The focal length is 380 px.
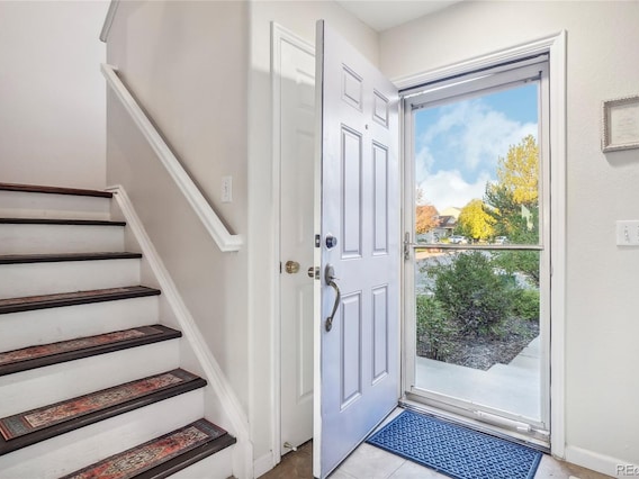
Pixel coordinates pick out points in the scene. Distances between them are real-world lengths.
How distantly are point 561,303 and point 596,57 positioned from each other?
110 centimetres

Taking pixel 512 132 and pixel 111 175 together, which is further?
pixel 111 175

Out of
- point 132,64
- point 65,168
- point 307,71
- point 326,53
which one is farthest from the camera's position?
point 65,168

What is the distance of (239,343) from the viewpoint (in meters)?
1.68

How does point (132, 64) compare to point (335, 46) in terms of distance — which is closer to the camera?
point (335, 46)

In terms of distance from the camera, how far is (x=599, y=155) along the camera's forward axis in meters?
1.62

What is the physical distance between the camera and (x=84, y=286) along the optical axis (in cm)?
200

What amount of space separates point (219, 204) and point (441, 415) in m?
1.71

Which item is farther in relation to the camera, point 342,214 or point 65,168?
point 65,168

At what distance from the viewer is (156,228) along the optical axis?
216 centimetres

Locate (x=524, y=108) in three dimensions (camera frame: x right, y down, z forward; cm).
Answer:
(110, -70, 198)

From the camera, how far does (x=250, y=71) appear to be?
162 cm

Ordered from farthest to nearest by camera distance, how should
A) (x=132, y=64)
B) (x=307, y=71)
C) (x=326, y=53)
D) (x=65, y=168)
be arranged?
(x=65, y=168), (x=132, y=64), (x=307, y=71), (x=326, y=53)

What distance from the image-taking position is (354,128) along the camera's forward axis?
5.87ft

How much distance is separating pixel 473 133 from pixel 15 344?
246 cm

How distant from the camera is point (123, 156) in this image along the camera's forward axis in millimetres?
2525

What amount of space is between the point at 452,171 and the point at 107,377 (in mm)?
2068

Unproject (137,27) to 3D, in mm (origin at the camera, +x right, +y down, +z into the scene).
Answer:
(-1126, -1317, 2360)

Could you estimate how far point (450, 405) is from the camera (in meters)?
2.22

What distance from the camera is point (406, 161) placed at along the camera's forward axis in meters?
2.36

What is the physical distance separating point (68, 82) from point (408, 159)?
2874 mm

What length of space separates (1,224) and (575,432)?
295cm

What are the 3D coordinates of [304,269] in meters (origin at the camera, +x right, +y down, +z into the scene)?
(-0.07, 0.15, 1.89)
